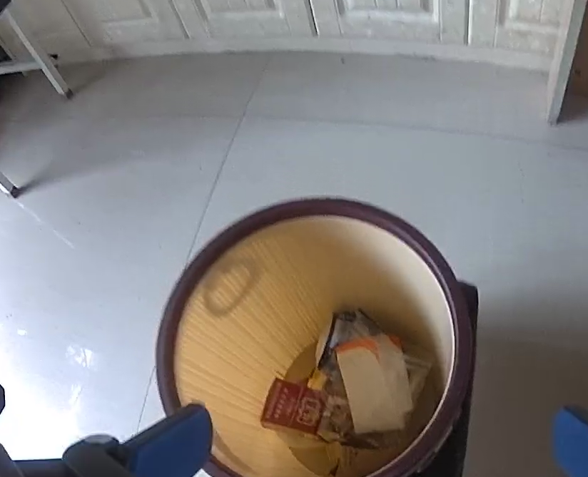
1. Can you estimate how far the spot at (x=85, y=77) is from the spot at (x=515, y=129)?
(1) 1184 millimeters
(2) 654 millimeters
(1) 1184 millimeters
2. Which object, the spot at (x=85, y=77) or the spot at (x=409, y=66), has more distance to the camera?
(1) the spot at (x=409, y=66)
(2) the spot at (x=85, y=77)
(2) the spot at (x=85, y=77)
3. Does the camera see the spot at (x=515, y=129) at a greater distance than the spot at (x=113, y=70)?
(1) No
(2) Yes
(1) No
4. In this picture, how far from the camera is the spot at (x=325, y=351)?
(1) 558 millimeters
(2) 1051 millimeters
(1) 558 millimeters
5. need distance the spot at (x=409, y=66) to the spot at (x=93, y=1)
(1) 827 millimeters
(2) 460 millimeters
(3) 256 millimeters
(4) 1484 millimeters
(1) 827 millimeters
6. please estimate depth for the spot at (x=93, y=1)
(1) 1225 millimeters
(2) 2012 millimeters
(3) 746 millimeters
(1) 1225 millimeters
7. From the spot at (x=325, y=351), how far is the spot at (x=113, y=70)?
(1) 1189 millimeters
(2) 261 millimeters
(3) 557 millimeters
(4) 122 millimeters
(1) 1189 millimeters
